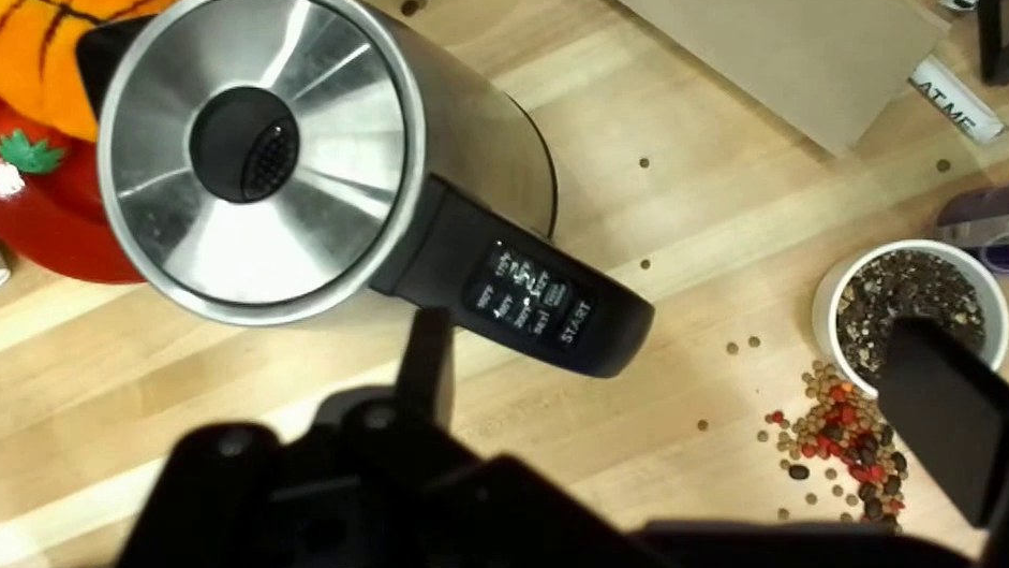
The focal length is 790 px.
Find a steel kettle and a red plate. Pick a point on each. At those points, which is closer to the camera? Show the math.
Steel kettle: pixel (324, 165), depth ≈ 25.4 cm
Red plate: pixel (42, 208), depth ≈ 49.8 cm
Compare the depths: 25.4 < 49.8
Closer to the camera: steel kettle
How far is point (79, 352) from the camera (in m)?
0.514
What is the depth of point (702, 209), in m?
0.464
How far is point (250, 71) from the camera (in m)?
0.255
